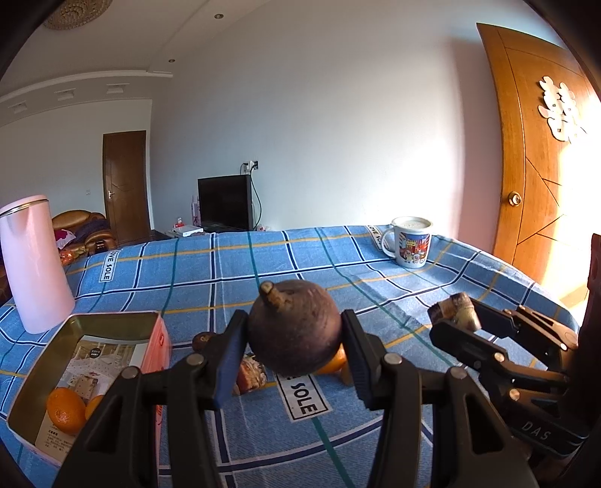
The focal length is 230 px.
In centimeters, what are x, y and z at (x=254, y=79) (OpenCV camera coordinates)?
(-33.8, -149.9, 149.7)

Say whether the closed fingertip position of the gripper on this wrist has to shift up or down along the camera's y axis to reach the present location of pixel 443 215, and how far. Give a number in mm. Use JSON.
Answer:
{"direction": "up", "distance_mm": 249}

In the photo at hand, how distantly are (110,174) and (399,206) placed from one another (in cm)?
439.1

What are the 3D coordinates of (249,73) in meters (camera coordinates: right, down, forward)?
(-0.384, -1.599, 1.501)

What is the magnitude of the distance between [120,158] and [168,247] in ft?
13.86

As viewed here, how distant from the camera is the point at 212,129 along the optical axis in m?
1.99

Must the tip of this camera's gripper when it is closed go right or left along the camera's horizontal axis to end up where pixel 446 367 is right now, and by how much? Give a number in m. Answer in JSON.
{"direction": "right", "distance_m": 0.165}

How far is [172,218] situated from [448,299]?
11.869 feet

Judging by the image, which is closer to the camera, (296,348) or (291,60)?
(296,348)

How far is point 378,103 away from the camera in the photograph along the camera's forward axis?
1.01 metres

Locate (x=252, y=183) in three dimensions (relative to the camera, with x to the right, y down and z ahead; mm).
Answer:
(-309, -556, 1647)

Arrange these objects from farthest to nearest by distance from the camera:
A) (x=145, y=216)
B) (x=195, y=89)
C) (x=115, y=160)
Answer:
(x=145, y=216) → (x=115, y=160) → (x=195, y=89)

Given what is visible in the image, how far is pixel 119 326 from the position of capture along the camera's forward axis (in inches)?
8.38

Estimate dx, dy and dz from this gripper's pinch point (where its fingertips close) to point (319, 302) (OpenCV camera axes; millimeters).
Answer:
(12, -14, -27)

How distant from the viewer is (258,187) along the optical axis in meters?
1.77

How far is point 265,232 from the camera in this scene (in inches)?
19.70

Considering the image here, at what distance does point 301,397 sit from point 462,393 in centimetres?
15.9

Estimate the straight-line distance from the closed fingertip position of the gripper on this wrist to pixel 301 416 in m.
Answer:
0.10

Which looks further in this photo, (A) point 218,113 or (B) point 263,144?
(A) point 218,113

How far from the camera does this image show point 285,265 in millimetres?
445

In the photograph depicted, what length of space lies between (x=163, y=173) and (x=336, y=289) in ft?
12.02

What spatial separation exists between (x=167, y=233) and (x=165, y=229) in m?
0.19

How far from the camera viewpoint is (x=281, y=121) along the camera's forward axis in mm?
1461

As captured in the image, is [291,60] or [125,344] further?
[291,60]

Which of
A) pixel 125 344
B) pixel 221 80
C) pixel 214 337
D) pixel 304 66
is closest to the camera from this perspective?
pixel 214 337

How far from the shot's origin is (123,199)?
325.1 cm

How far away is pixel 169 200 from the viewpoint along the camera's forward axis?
119.56 inches
